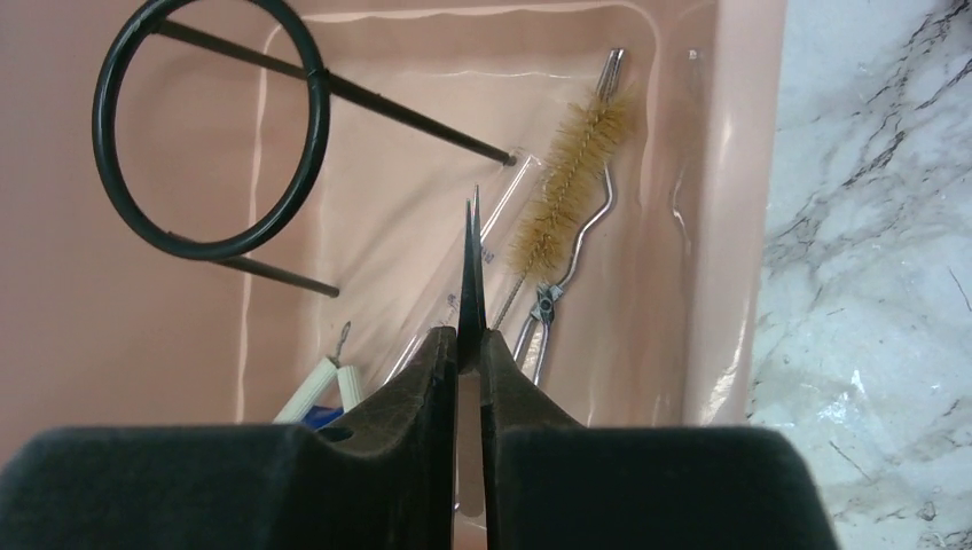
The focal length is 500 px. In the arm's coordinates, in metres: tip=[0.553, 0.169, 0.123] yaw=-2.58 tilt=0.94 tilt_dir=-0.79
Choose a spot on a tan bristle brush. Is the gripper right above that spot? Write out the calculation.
Tan bristle brush: pixel (570, 183)
Where the gripper would land: (536, 322)
Gap right in the image: about 0.018 m
Gap up in the image: about 0.063 m
Image right, in the arm's axes = (cos(yaw), sin(yaw)) = (cos(-2.58), sin(-2.58)) = (-0.846, -0.533)
Image up, in the arm's axes = (-sin(yaw), cos(yaw)) = (0.533, -0.846)
Move = gap right * image right + gap up * image up = 0.018 * (-0.846, -0.533) + 0.063 * (0.533, -0.846) = (0.018, -0.063) m
Goal = tip + move = (0.553, 0.169) + (0.018, -0.063) = (0.571, 0.106) m
Distance to move = sqrt(0.018^2 + (-0.063)^2) = 0.066 m
Lined up (within 0.02 m)? 0.066 >= 0.02, so no
